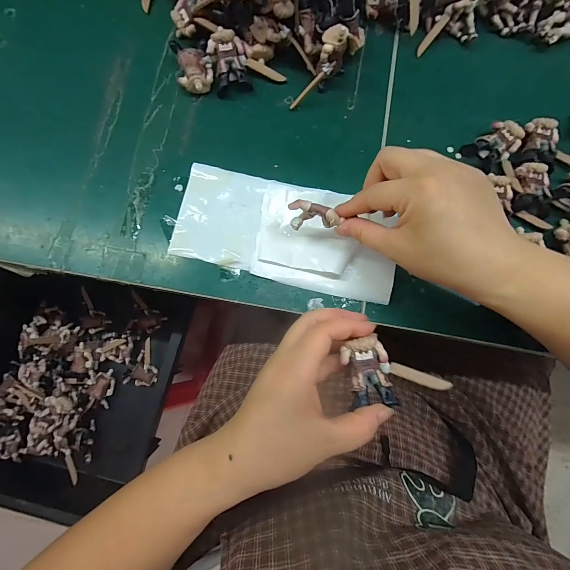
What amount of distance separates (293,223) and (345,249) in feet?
0.19

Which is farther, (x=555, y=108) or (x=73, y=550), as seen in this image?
(x=555, y=108)

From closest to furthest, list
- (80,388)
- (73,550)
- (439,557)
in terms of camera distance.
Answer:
(439,557) → (73,550) → (80,388)

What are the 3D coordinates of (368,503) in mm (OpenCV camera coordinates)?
(63, 164, 226)

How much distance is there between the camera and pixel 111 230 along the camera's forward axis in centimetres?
29.5

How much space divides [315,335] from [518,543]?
193 millimetres

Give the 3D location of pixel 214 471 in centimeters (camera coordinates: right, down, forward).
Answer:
(-4.6, 12.1, 19.4)

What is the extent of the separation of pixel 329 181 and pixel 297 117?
83 mm

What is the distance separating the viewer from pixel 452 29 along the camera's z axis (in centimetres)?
34.2

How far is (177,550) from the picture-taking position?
0.22 m

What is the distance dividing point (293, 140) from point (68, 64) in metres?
0.26

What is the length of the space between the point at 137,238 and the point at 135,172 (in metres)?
0.07

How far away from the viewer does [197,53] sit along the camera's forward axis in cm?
31.3

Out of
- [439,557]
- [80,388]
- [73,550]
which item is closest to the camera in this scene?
[439,557]

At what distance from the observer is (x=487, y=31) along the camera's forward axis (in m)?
0.35

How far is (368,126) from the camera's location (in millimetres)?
323

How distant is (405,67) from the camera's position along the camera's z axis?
340mm

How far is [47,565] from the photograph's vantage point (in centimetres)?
21.8

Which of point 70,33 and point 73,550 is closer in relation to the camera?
point 73,550

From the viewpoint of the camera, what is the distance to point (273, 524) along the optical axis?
21.5 centimetres

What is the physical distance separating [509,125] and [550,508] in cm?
120.2

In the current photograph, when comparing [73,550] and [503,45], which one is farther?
[503,45]

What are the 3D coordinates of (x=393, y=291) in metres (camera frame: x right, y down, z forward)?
(0.104, 0.006, 0.287)
